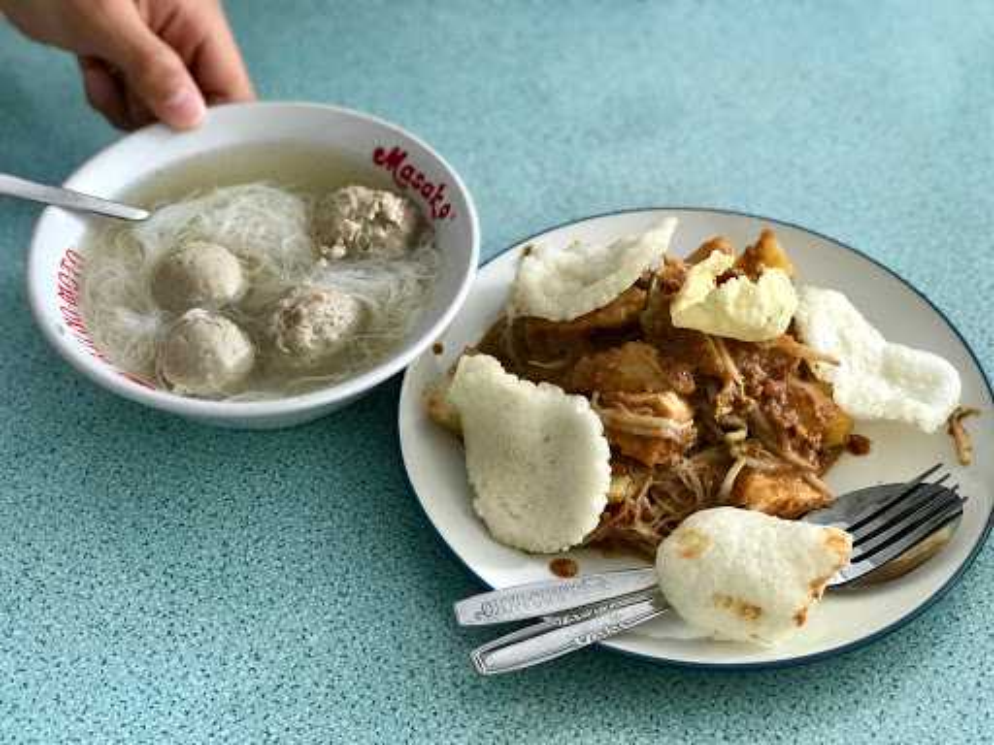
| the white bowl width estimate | 0.174 m |
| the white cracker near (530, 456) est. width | 0.049 m |
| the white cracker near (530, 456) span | 0.074 m |
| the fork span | 0.171 m |
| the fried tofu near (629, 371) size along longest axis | 0.043 m |
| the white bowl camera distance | 0.689 m |
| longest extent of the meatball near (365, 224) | 0.041 m |
